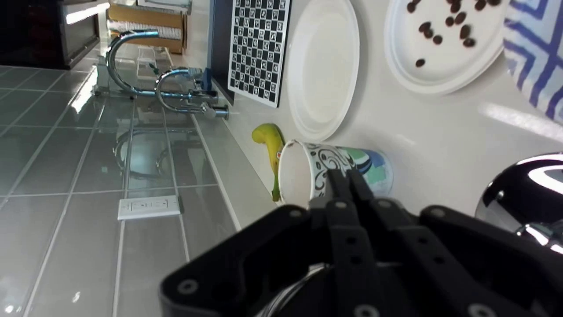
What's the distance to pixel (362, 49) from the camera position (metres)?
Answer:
0.423
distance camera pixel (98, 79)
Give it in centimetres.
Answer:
123.0
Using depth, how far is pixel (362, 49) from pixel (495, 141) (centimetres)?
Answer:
21.7
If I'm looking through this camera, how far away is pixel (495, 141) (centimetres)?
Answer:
26.4
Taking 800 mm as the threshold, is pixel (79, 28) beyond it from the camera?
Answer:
yes
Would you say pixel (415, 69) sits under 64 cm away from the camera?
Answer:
yes
